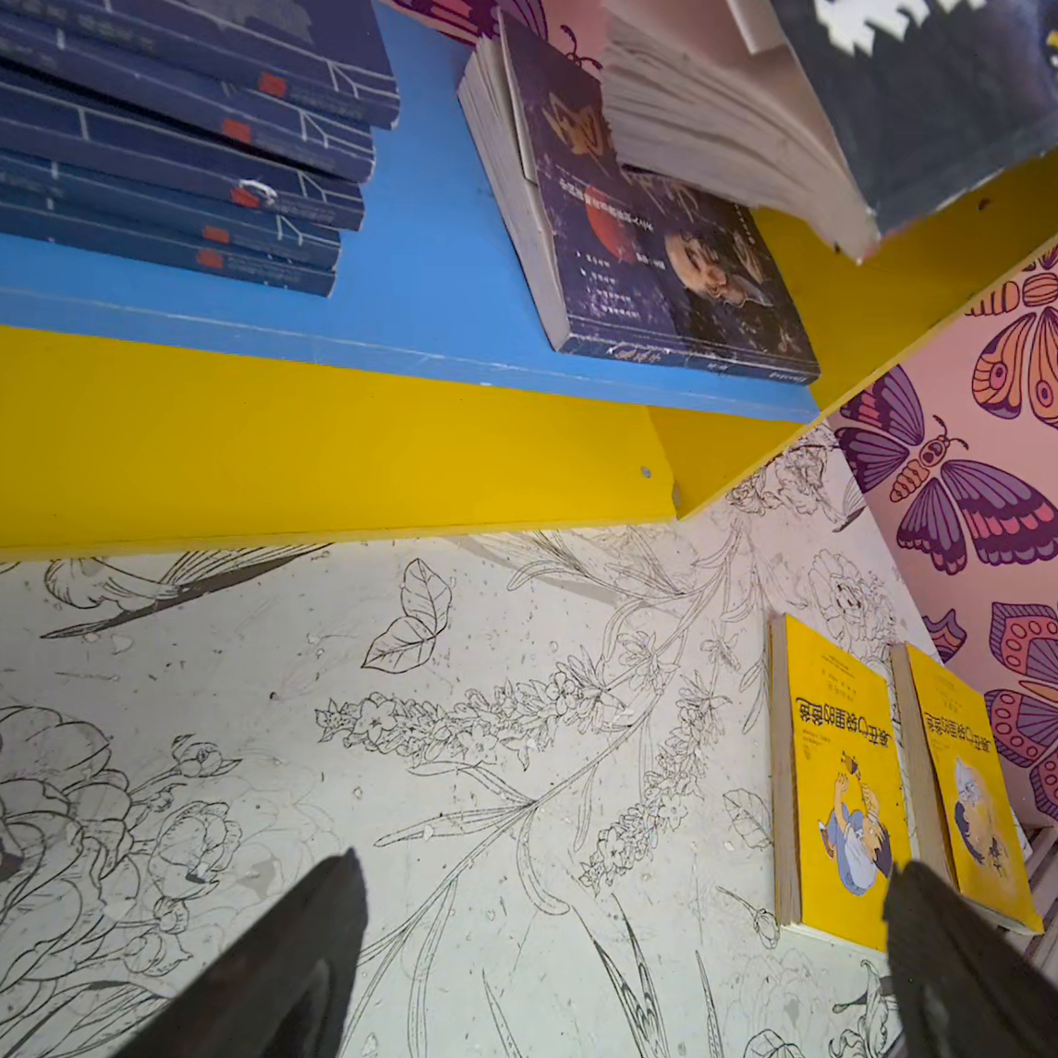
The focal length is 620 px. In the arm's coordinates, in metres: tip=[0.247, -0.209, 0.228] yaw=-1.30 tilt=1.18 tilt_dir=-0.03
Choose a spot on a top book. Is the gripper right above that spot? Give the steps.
Top book: at (845, 113)
Where the gripper would land: (277, 973)
Gap right in the picture ≈ 0.021 m
Gap up in the picture ≈ 0.149 m
Picture right, in the arm's axes = (cos(yaw), sin(yaw)) = (cos(-1.30), sin(-1.30)) = (0.267, -0.964)
Picture up, in the arm's axes = (-sin(yaw), cos(yaw)) = (0.964, 0.267)
Move = gap right · picture right + gap up · picture up = 0.021 · (0.267, -0.964) + 0.149 · (0.964, 0.267) = (0.149, 0.020) m
Goal = tip + move = (0.247, -0.209) + (0.149, 0.020) = (0.396, -0.189) m
Length of the move = √(0.149² + 0.020²) = 0.150 m
Lined up (within 0.02 m)? 0.150 ≥ 0.02, so no
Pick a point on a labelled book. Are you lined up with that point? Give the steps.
Labelled book: at (648, 263)
Where the gripper would land: (277, 973)
Gap right in the picture ≈ 0.048 m
Gap up in the picture ≈ 0.252 m
Picture right, in the arm's axes = (cos(yaw), sin(yaw)) = (cos(-1.30), sin(-1.30)) = (0.267, -0.964)
Picture up, in the arm's axes = (-sin(yaw), cos(yaw)) = (0.964, 0.267)
Move = gap right · picture right + gap up · picture up = 0.048 · (0.267, -0.964) + 0.252 · (0.964, 0.267) = (0.256, 0.021) m
Goal = tip + move = (0.247, -0.209) + (0.256, 0.021) = (0.503, -0.188) m
Length of the move = √(0.256² + 0.021²) = 0.257 m
Lined up (within 0.02 m)? 0.257 ≥ 0.02, so no
